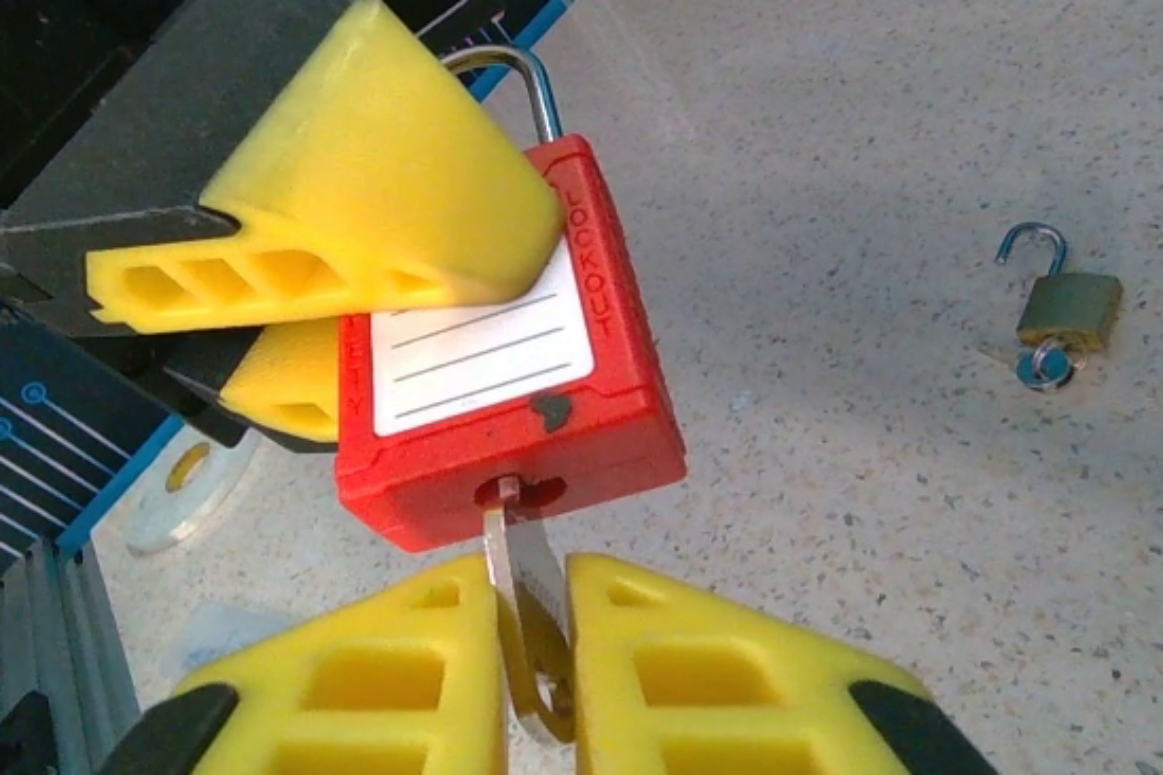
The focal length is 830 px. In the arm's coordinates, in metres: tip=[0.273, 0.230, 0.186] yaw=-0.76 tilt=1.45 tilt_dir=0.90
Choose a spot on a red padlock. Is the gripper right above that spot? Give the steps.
Red padlock: at (503, 386)
Spot straight below the gripper: (538, 595)
Gap right in the image: about 0.007 m (measured in the arm's xy plane; from this camera angle, the point appears left of the landing spot)
Gap up in the image: about 0.015 m
Image right, in the arm's axes = (cos(yaw), sin(yaw)) = (cos(-0.76), sin(-0.76)) = (0.725, -0.689)
Image up, in the arm's axes = (-sin(yaw), cos(yaw)) = (0.689, 0.725)
Move = gap right * image right + gap up * image up = 0.007 * (0.725, -0.689) + 0.015 * (0.689, 0.725) = (0.015, 0.006) m
New position = tip + move = (0.273, 0.230) + (0.015, 0.006) = (0.288, 0.236) m
Length of the move = sqrt(0.015^2 + 0.006^2) = 0.016 m
Lined up (within 0.02 m)? 0.016 < 0.02, so yes
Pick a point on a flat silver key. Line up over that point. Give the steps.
Flat silver key: at (528, 608)
Spot straight below the gripper: (538, 595)
Gap right in the image: about 0.003 m
Gap up in the image: about -0.006 m
Image right, in the arm's axes = (cos(yaw), sin(yaw)) = (cos(-0.76), sin(-0.76)) = (0.725, -0.689)
Image up, in the arm's axes = (-sin(yaw), cos(yaw)) = (0.689, 0.725)
Move = gap right * image right + gap up * image up = 0.003 * (0.725, -0.689) + (-0.006) * (0.689, 0.725) = (-0.002, -0.006) m
New position = tip + move = (0.273, 0.230) + (-0.002, -0.006) = (0.271, 0.224) m
Length of the move = sqrt((-0.002)^2 + (-0.006)^2) = 0.006 m
Already lined up (within 0.02 m)? 0.006 < 0.02, so yes
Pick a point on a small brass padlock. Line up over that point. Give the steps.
Small brass padlock: at (1068, 301)
Spot straight below the gripper: (538, 595)
Gap right in the image: about 0.100 m
Gap up in the image: about 0.160 m
Image right, in the arm's axes = (cos(yaw), sin(yaw)) = (cos(-0.76), sin(-0.76)) = (0.725, -0.689)
Image up, in the arm's axes = (-sin(yaw), cos(yaw)) = (0.689, 0.725)
Move = gap right * image right + gap up * image up = 0.100 * (0.725, -0.689) + 0.160 * (0.689, 0.725) = (0.183, 0.047) m
New position = tip + move = (0.273, 0.230) + (0.183, 0.047) = (0.456, 0.277) m
Length of the move = sqrt(0.183^2 + 0.047^2) = 0.189 m
Already lined up (within 0.02 m)? 0.189 >= 0.02, so no
